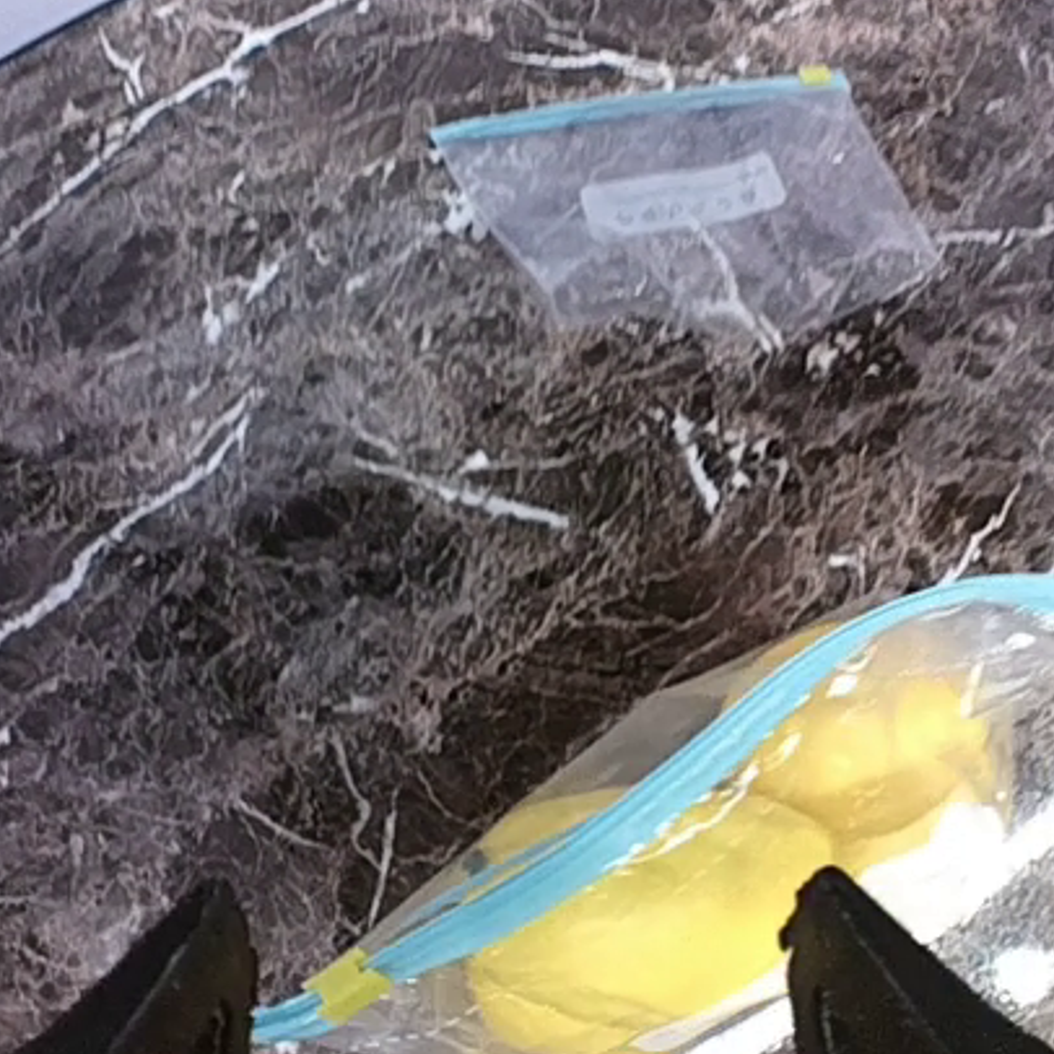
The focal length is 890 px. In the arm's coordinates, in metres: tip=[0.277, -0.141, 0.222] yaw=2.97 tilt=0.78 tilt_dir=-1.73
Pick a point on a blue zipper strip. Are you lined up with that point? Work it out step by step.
Blue zipper strip: pixel (572, 863)
Where the gripper would land if lowered vertically: (526, 867)
Offset right in the picture ≈ 0.008 m
Offset up in the picture ≈ 0.001 m
Picture right, in the arm's axes = (cos(yaw), sin(yaw)) = (cos(2.97), sin(2.97)) = (-0.985, 0.171)
Picture up, in the arm's axes = (-sin(yaw), cos(yaw)) = (-0.171, -0.985)
Move = offset right × picture right + offset up × picture up = 0.008 × (-0.985, 0.171) + 0.001 × (-0.171, -0.985) = (-0.008, 0.000) m
New position = tip + move = (0.277, -0.141) + (-0.008, 0.000) = (0.269, -0.141) m
Distance to move = √((-0.008)² + 0.000²) = 0.008 m
Lined up (within 0.02 m)? 0.008 < 0.02, so yes
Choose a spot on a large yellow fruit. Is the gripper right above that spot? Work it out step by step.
Large yellow fruit: pixel (665, 935)
Where the gripper would land if lowered vertically: (526, 867)
Offset right in the picture ≈ 0.029 m
Offset up in the picture ≈ -0.019 m
Picture right, in the arm's axes = (cos(yaw), sin(yaw)) = (cos(2.97), sin(2.97)) = (-0.985, 0.171)
Picture up, in the arm's axes = (-sin(yaw), cos(yaw)) = (-0.171, -0.985)
Move = offset right × picture right + offset up × picture up = 0.029 × (-0.985, 0.171) + (-0.019) × (-0.171, -0.985) = (-0.025, 0.024) m
New position = tip + move = (0.277, -0.141) + (-0.025, 0.024) = (0.252, -0.117) m
Distance to move = √((-0.025)² + 0.024²) = 0.035 m
Lined up (within 0.02 m)? 0.035 ≥ 0.02, so no
